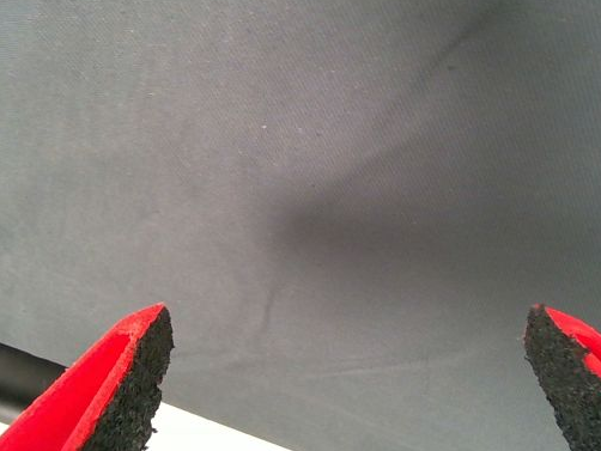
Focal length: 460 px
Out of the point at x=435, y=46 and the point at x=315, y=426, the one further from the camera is the point at x=315, y=426.
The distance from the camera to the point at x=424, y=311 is 17.8 cm.
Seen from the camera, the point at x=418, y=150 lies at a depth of 14.1 cm.
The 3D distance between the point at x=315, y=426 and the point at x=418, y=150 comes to 15.4 cm.
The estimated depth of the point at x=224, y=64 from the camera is 13.4 cm.
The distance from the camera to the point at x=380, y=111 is 13.6 cm.
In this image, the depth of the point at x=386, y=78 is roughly 13.1 cm.
